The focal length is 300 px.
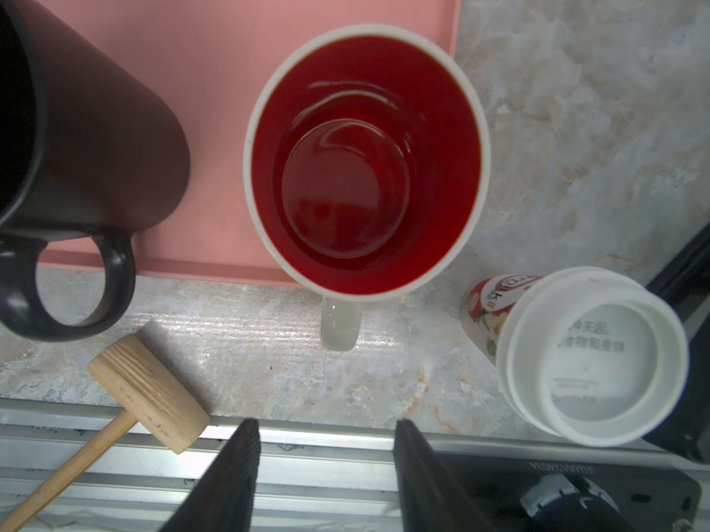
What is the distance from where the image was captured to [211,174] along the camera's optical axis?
0.17 m

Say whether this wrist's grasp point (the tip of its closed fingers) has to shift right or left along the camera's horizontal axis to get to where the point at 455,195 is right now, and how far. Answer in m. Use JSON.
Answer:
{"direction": "right", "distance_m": 0.050}

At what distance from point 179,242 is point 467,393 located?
8.33 inches

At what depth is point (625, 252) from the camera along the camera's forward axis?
0.703ft

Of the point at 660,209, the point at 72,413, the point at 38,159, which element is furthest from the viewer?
the point at 660,209

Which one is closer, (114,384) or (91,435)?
(114,384)

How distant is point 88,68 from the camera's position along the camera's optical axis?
0.09 m

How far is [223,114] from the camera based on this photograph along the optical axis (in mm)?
166

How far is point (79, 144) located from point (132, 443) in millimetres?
195

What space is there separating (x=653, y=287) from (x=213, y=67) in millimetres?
303

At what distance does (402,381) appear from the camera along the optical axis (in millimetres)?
208

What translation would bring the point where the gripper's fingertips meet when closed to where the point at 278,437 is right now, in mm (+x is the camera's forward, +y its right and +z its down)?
(108, -43, 60)

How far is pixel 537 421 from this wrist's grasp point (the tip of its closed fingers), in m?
0.10

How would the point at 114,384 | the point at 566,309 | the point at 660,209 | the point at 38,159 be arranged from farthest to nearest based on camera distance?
the point at 660,209, the point at 114,384, the point at 566,309, the point at 38,159

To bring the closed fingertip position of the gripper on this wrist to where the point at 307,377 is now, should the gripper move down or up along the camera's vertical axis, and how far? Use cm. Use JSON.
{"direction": "down", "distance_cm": 2.0}

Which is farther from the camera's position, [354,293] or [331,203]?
[331,203]

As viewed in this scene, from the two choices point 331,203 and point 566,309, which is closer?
point 566,309

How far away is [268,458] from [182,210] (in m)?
0.17

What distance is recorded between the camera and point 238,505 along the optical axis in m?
0.07

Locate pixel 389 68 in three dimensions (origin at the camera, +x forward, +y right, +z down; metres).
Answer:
(0.116, 0.012, -0.071)

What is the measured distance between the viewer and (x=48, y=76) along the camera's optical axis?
0.07 m

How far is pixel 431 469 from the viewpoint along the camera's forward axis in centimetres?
7.2

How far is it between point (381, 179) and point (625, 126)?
156 mm

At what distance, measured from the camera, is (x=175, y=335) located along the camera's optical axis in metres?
0.18

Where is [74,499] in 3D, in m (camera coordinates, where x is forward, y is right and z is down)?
(0.187, -0.193, 0.151)

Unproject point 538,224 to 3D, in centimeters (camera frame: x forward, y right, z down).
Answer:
(20.4, 11.5, -2.5)

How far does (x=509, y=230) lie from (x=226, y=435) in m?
0.23
